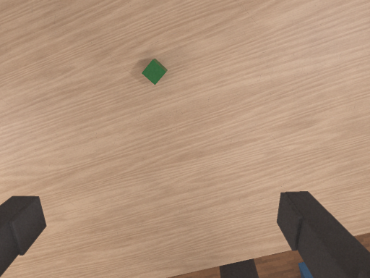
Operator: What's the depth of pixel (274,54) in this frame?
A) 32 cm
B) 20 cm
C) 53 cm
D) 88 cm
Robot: A) 32 cm
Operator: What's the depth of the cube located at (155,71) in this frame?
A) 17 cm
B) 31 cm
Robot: B) 31 cm
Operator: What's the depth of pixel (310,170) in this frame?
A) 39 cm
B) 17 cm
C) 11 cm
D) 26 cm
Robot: A) 39 cm
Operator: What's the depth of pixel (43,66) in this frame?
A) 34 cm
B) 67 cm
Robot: A) 34 cm
